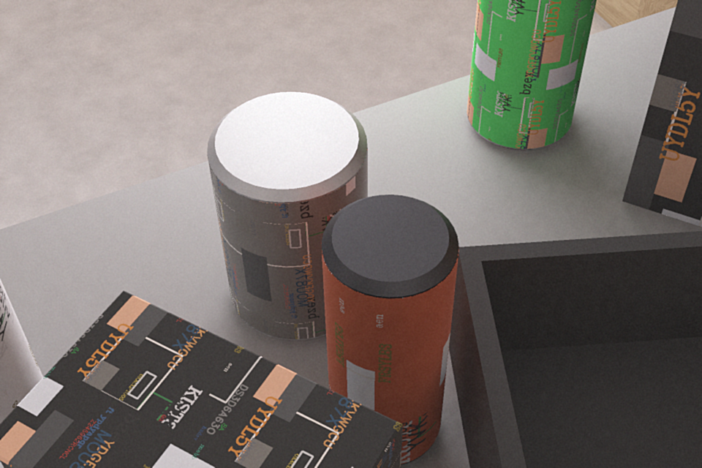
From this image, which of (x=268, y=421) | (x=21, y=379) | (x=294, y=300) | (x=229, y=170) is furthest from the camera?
(x=294, y=300)

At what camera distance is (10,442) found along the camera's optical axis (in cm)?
26.8

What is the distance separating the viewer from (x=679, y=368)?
0.488m

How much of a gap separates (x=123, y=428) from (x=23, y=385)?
15.3 cm

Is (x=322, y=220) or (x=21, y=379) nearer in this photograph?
(x=21, y=379)

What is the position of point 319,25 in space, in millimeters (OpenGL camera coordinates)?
(-73, 478, -2242)

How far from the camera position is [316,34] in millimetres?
2220

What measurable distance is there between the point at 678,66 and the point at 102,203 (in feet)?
1.080

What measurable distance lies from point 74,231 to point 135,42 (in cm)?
173.7

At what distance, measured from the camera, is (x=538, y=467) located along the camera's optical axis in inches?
17.79

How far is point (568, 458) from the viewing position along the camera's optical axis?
1.493 feet

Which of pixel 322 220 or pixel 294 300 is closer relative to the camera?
pixel 322 220

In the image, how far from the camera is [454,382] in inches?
19.20

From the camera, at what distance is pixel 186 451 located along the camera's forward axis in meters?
0.266

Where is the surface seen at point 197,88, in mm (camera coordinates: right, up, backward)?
(-331, 314, -2097)

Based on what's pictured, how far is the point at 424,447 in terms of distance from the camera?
0.451 m

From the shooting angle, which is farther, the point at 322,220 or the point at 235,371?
the point at 322,220

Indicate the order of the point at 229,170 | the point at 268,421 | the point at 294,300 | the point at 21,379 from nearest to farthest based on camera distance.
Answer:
the point at 268,421, the point at 21,379, the point at 229,170, the point at 294,300

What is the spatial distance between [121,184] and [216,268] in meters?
1.416

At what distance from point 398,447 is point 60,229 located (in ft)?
1.123

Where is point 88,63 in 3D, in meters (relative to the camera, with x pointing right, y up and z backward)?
(-0.582, 0.376, -2.158)

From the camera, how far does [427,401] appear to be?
422 millimetres

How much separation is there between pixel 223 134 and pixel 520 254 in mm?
147
